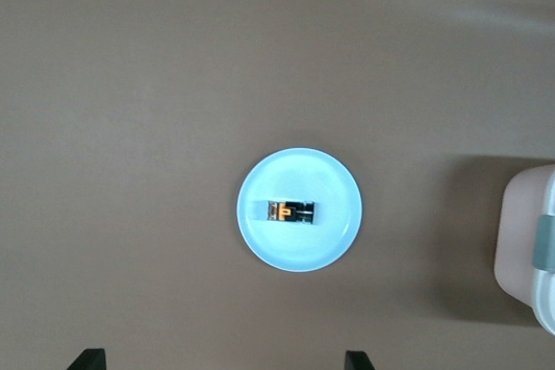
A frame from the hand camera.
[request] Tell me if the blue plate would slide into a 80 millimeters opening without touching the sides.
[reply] No.
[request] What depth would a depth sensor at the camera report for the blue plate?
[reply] 611 millimeters.
